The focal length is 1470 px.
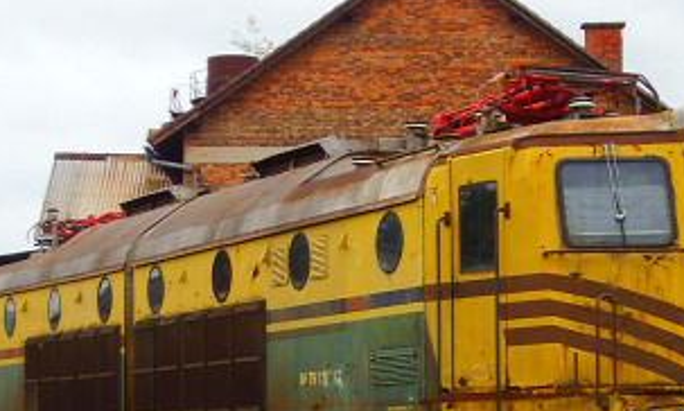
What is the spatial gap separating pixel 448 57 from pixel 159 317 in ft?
64.7

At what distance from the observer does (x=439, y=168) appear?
36.1 ft

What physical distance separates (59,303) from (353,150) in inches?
205

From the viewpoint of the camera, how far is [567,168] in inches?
403

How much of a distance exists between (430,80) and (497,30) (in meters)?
1.97

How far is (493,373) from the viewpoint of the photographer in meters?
10.3

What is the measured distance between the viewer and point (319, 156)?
47.2 feet

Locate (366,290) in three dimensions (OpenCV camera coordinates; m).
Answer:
(0.20, 0.68, 11.78)

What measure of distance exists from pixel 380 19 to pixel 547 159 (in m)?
24.0

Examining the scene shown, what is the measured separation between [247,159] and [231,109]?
1.19 m

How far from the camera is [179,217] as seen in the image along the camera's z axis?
15.7m

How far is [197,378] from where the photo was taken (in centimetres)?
1418

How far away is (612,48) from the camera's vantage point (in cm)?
3448

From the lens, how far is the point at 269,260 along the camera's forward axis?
43.6 ft

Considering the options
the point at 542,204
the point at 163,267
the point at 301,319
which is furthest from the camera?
the point at 163,267

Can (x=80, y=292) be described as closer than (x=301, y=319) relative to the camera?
No

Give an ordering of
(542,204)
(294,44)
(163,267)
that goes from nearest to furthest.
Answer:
(542,204)
(163,267)
(294,44)

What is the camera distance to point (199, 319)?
14.2 m

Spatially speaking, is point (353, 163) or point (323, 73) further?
point (323, 73)

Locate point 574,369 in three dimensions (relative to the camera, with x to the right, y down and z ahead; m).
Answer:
(1.57, 1.10, 9.81)

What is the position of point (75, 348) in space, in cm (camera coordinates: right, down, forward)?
(-294, 159, 1658)

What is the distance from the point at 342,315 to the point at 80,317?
5.50 metres

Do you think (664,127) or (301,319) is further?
(301,319)
